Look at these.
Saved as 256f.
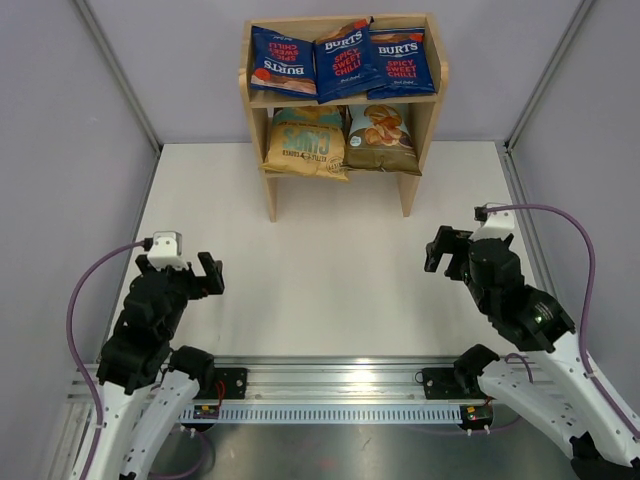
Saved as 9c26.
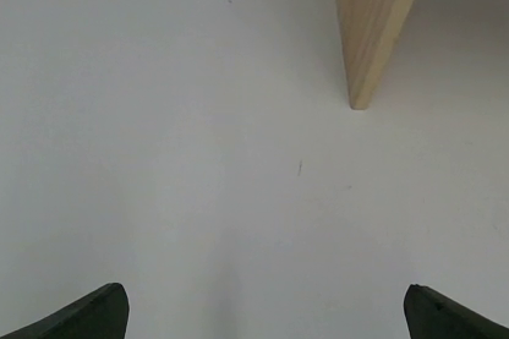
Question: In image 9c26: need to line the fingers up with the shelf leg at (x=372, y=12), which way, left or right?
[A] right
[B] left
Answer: A

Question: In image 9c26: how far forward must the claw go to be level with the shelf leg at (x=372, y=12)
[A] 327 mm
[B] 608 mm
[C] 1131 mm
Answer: A

